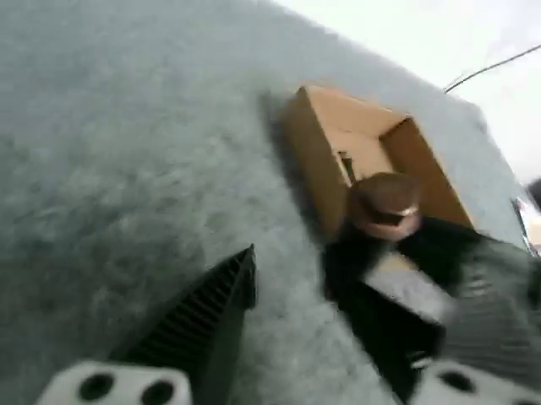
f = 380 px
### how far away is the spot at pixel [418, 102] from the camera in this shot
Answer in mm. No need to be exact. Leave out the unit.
492

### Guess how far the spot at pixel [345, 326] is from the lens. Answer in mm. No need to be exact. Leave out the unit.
234

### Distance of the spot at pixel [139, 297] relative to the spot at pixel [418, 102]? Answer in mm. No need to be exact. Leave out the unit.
439

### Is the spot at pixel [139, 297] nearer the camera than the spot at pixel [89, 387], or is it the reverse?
spot at pixel [89, 387]

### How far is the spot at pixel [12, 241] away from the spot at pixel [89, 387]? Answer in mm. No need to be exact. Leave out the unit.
115

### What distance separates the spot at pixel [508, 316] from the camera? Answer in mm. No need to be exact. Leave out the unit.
91

